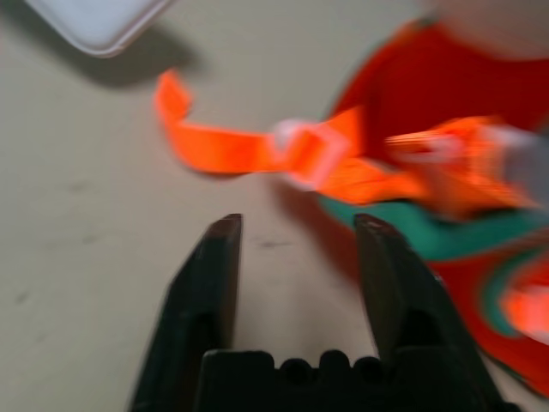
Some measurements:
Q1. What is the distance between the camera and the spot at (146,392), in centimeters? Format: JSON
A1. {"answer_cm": 5.9}

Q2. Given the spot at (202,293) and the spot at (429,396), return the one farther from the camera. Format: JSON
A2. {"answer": "spot at (202,293)"}

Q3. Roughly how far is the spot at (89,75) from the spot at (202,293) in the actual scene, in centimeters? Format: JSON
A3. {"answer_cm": 17.8}

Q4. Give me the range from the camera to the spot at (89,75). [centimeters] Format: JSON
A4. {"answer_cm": 19.7}

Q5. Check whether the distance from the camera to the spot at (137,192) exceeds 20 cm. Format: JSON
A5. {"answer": false}

